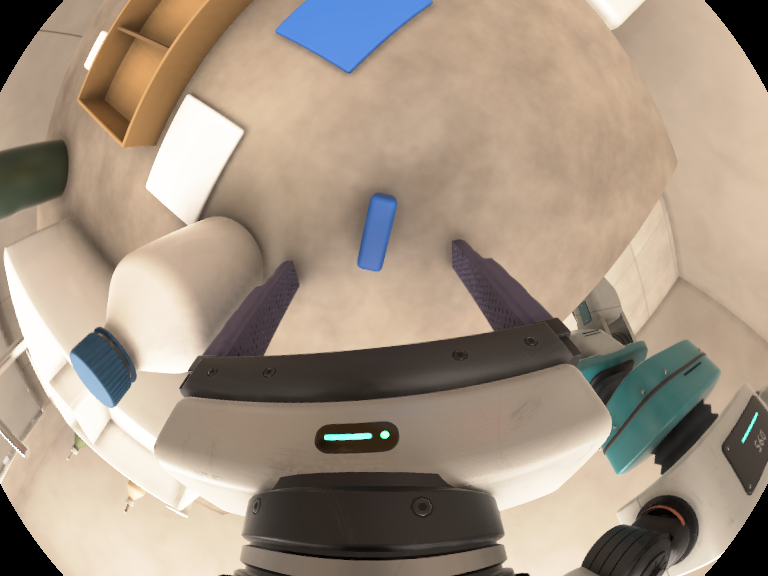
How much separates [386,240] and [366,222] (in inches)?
0.69

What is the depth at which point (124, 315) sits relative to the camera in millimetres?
84

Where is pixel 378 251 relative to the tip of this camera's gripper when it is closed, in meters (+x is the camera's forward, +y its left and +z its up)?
(-0.036, -0.005, 0.004)

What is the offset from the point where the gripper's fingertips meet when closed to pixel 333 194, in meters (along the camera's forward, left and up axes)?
(-0.022, 0.029, 0.051)

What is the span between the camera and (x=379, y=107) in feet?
0.52

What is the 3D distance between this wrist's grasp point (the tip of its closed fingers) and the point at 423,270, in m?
0.04

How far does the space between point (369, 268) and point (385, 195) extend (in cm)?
5.1

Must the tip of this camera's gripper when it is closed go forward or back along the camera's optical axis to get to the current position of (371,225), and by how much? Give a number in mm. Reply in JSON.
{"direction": "back", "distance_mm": 44}

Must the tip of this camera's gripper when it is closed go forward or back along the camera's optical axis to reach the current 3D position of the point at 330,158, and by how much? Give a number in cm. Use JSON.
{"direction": "back", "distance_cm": 3.4}

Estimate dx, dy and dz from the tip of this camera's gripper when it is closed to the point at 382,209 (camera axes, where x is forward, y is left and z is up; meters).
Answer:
(-0.048, -0.008, 0.030)

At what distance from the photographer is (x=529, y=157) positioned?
6.76 inches

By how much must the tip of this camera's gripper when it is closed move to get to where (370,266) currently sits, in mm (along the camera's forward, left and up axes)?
(-32, 0, -6)

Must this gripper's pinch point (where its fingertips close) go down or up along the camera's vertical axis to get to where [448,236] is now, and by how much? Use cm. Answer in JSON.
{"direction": "up", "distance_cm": 2.1}

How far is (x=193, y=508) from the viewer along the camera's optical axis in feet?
3.41

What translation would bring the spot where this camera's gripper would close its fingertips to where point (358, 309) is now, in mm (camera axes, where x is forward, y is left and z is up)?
(22, 14, -39)

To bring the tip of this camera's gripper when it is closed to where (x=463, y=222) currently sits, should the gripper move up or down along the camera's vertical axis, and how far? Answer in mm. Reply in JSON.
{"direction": "up", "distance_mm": 32}

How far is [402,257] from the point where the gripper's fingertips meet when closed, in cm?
2.4

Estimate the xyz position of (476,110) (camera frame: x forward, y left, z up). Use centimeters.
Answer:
(15.7, -7.1, 13.5)

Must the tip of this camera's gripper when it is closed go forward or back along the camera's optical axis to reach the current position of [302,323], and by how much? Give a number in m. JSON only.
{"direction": "forward", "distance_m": 0.027}

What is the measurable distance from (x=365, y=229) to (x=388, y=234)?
15 millimetres
